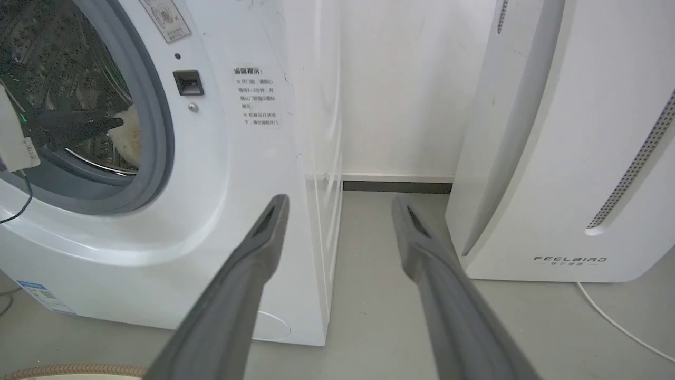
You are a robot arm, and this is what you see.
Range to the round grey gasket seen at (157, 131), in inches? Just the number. 10.2
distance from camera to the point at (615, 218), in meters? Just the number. 0.432
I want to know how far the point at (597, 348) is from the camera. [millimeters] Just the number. 465
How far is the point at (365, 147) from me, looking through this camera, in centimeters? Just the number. 79.9
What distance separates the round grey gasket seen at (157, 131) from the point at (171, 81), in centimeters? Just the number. 5.8
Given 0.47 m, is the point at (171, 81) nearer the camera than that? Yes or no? Yes.
